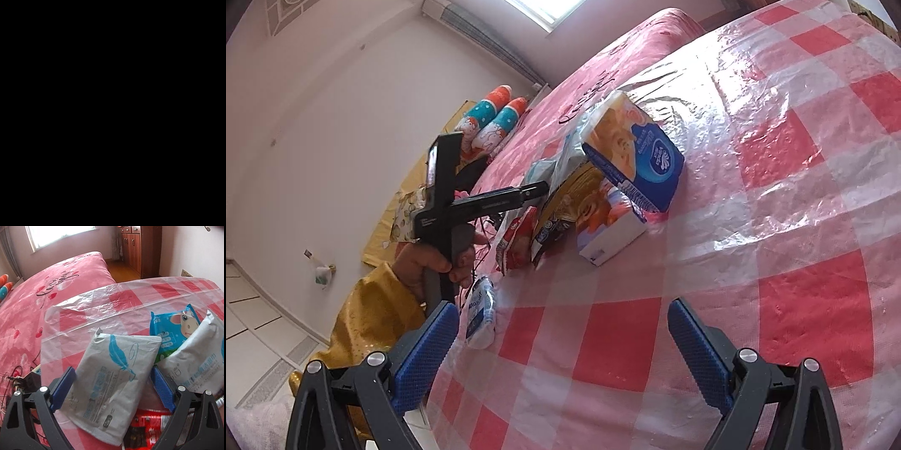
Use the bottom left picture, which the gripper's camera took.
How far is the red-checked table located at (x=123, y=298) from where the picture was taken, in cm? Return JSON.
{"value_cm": 21.0}
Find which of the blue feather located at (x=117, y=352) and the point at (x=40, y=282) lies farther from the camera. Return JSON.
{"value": "point at (x=40, y=282)"}
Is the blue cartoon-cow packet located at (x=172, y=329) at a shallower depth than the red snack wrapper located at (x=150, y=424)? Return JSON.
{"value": false}
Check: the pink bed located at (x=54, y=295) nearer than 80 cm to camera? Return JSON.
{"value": true}
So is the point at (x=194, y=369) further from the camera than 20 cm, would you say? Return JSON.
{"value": false}
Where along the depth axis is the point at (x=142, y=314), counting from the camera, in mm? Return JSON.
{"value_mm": 181}
